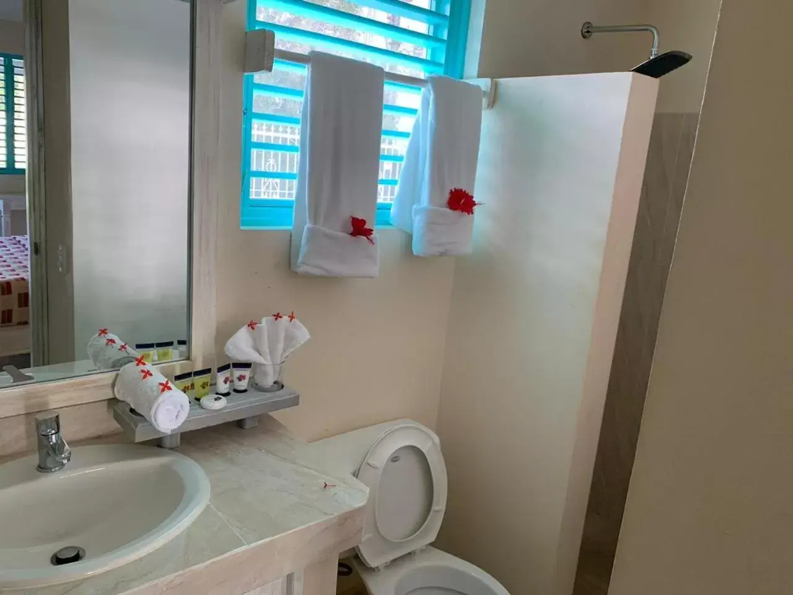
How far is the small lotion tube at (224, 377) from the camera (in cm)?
140.9
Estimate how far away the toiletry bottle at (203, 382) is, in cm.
138.2
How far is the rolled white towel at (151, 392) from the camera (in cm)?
124.9
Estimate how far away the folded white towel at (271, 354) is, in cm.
146.6
